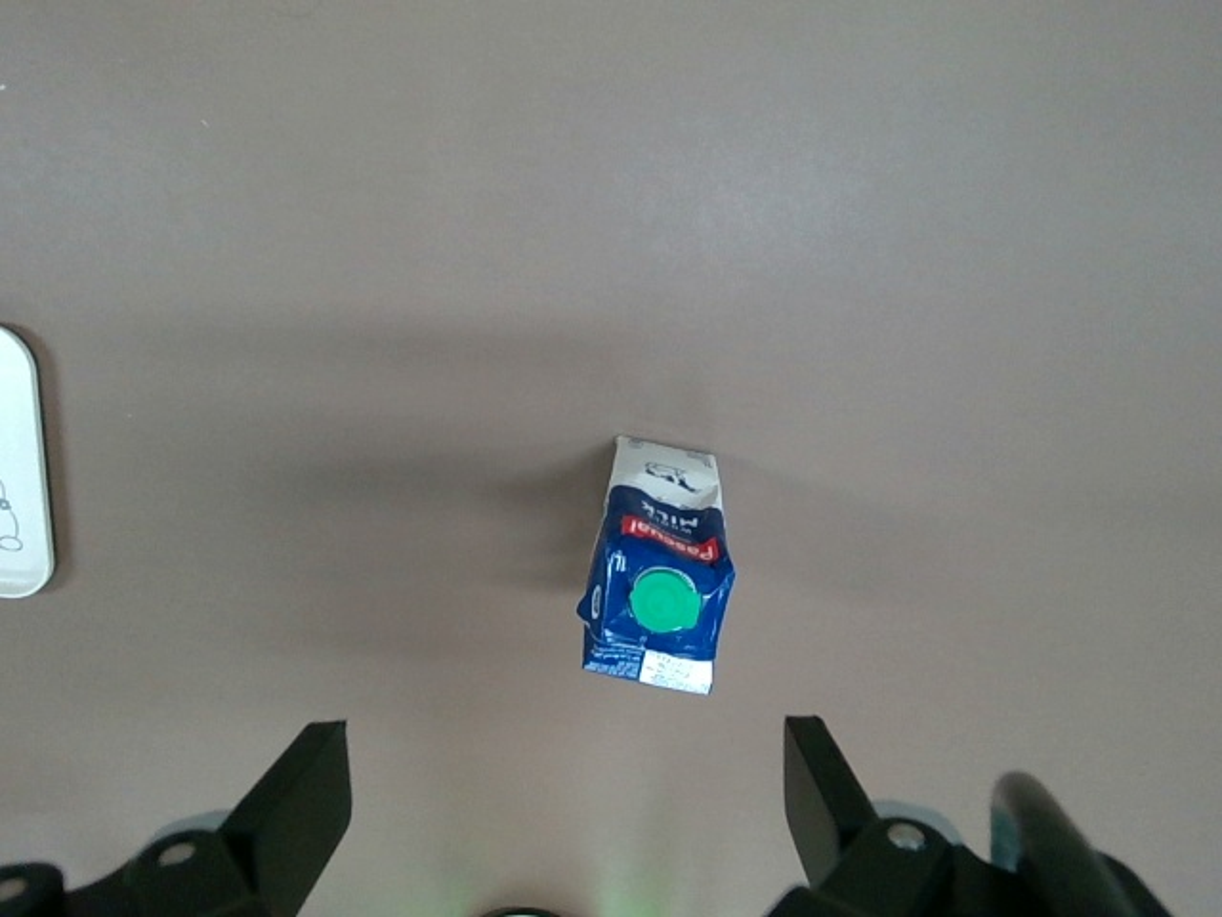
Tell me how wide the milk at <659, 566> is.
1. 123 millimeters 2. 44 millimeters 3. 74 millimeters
3
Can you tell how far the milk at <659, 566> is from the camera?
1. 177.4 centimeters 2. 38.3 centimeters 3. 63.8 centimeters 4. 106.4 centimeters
2
